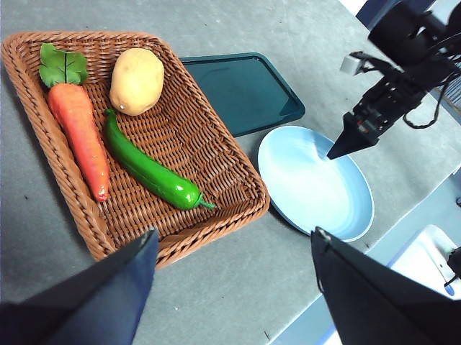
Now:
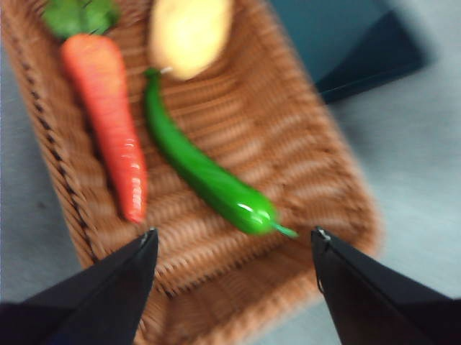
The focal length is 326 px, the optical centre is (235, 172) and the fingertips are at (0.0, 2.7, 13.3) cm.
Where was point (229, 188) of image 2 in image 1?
[168, 177]
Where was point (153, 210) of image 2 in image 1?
[113, 199]
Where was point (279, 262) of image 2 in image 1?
[203, 225]
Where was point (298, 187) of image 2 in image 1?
[215, 183]
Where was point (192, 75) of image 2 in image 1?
[140, 112]
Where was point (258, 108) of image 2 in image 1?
[186, 134]
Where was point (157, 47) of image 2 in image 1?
[116, 93]
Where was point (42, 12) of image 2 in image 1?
[35, 70]
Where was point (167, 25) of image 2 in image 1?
[123, 78]
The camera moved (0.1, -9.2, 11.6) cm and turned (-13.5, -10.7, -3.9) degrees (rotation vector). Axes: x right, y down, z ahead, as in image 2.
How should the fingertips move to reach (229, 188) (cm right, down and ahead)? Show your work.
In image 1: (168, 177)
Lens distortion: small
Corrected for the turn = (168, 177) rotated by (13.5, 10.7, 3.9) degrees = (232, 97)
Shift in y = 97 - 188 = -91 px
Pixels from centre = 97 - 172 = -75 px
Depth = (focal length · move down - pixels from centre · move ahead) / shift = (326 · (-9.2) - (-75) · 11.6) / (-91) = (-2999.2 - (-870)) / (-91) = -2129.2 / (-91) = 23.4 cm
Right of the camera = (x - centre x) · depth / focal length = (229 - 235) · 23.4 / 326 = -0.4 cm
Down from the camera = (y - centre y) · depth / focal length = (188 - 172) · 23.4 / 326 = 1.1 cm
Offset = (right, down, depth) - fingertips = (-0.4, 1.1, 23.4) - (0.0, 2.7, 13.3) = (-0.4, -1.6, 10.1) cm
Would closing now pinch that exact spot? no
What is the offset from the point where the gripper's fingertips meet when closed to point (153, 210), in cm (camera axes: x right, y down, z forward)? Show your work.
In image 1: (113, 199)
Lens distortion: small
Corrected for the turn = (113, 199) rotated by (13.5, 10.7, 3.9) degrees = (179, 116)
Shift in y = 116 - 210 = -94 px
Pixels from centre = 116 - 172 = -56 px
Depth = (focal length · move down - pixels from centre · move ahead) / shift = (326 · (-9.2) - (-56) · 11.6) / (-94) = (-2999.2 - (-649.6)) / (-94) = -2349.6 / (-94) = 25.0 cm
Right of the camera = (x - centre x) · depth / focal length = (153 - 235) · 25.0 / 326 = -6.3 cm
Down from the camera = (y - centre y) · depth / focal length = (210 - 172) · 25.0 / 326 = 2.9 cm
Offset = (right, down, depth) - fingertips = (-6.3, 2.9, 25.0) - (0.0, 2.7, 13.3) = (-6.3, 0.2, 11.7) cm
Would closing now pinch that exact spot? no
